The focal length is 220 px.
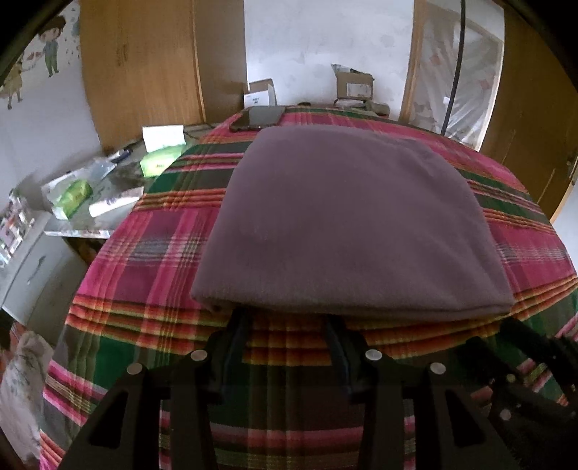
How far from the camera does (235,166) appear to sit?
243 millimetres

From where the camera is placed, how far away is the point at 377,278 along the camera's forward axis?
0.10 meters

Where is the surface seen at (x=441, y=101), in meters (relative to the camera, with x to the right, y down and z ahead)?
(1.114, -1.017, 1.124)

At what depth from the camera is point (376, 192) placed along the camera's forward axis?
0.14 m

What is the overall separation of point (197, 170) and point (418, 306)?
25.3 centimetres

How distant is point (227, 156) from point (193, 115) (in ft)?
2.53

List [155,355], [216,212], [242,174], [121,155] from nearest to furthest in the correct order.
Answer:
[155,355] < [242,174] < [216,212] < [121,155]

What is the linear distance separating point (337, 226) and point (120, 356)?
0.521ft

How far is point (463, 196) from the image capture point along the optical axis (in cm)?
14.9

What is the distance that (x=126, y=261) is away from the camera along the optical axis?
14.8 centimetres

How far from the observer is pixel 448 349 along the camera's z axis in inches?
4.06

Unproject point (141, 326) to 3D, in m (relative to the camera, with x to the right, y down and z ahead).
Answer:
(-0.097, 0.058, 0.113)

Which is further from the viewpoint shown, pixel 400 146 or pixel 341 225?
pixel 400 146

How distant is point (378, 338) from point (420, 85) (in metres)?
1.74

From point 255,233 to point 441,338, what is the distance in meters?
0.14

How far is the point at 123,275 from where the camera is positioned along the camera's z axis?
13.9 cm

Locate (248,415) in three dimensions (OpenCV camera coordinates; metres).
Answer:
(-0.020, 0.091, 0.084)

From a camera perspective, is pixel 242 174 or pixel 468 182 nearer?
pixel 242 174

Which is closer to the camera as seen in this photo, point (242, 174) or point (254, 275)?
point (254, 275)

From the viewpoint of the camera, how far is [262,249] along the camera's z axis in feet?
0.35

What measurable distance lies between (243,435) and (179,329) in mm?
73

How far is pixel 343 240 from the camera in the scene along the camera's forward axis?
4.33 inches

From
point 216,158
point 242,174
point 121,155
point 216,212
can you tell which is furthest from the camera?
point 121,155
